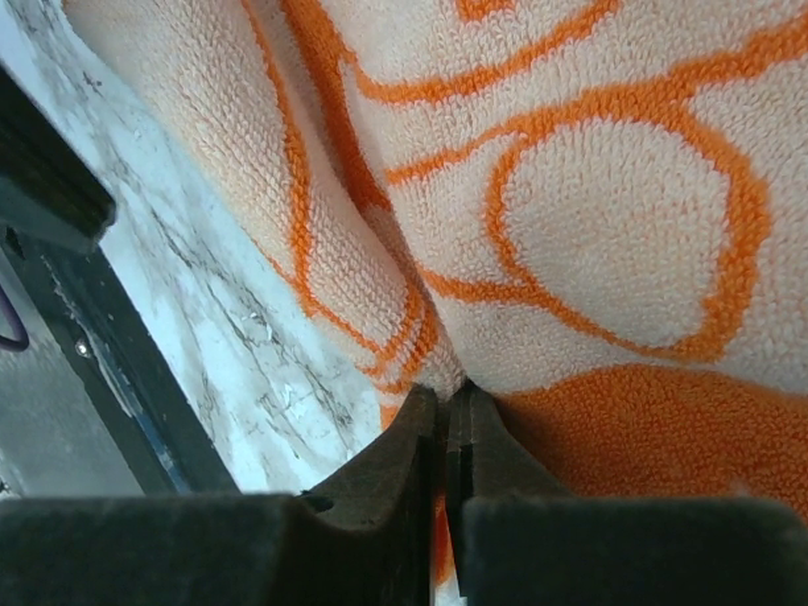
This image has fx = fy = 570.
**Robot, is the towel @ column 659, row 211 under 60 millimetres from your finger tips? (yes/no)**
no

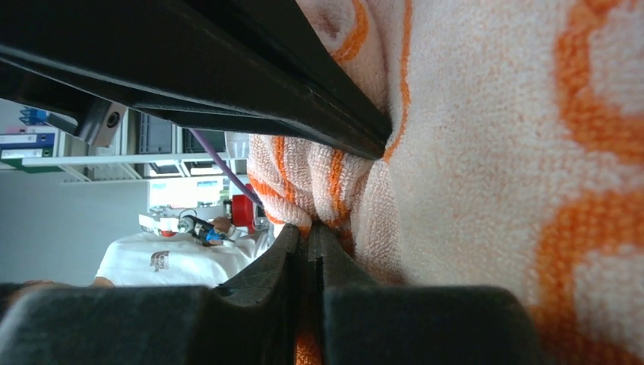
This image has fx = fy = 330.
**Robot, is the towel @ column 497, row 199 under 50 millimetres from your finger tips? (yes/no)**
no

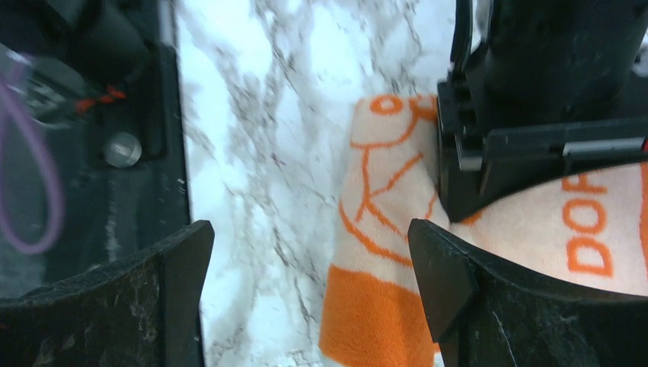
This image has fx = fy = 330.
**Robot, is the towel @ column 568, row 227 under 72 millimetres from your finger tips? (yes/no)**
no

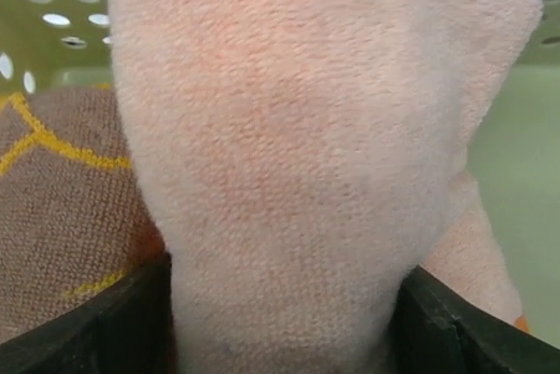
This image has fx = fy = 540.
**Robot, is the towel @ column 319, row 35 under 90 millimetres from your finger tips? (yes/no)**
yes

